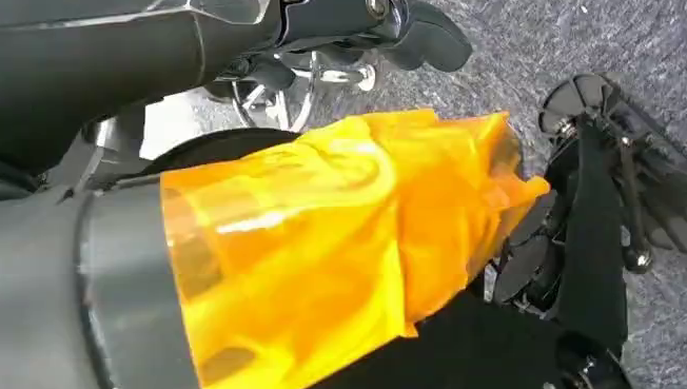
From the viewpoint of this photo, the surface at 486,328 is 23.2 centimeters away.
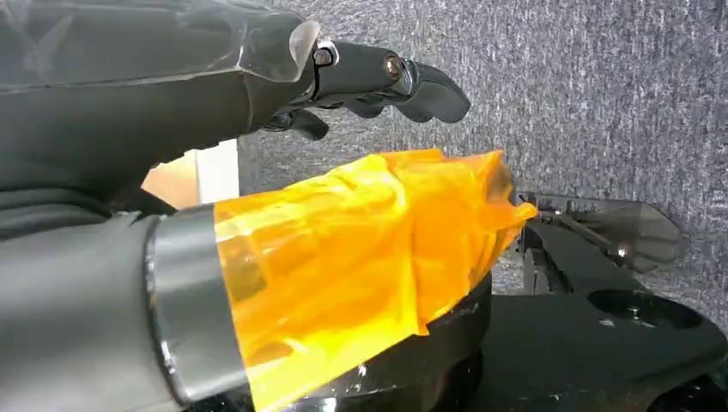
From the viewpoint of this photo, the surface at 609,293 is 23.9 centimeters away.
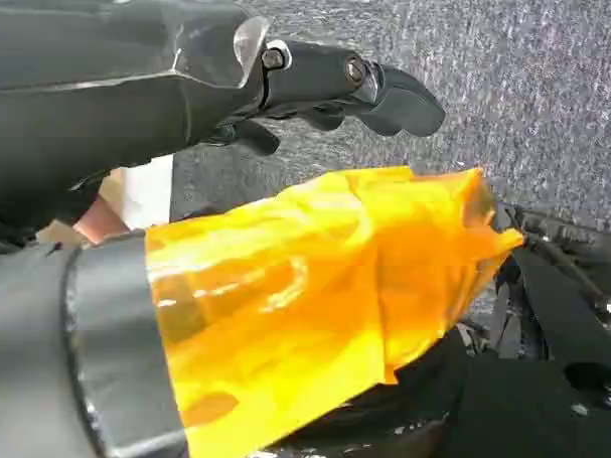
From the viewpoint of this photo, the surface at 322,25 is 76.0 centimeters away.
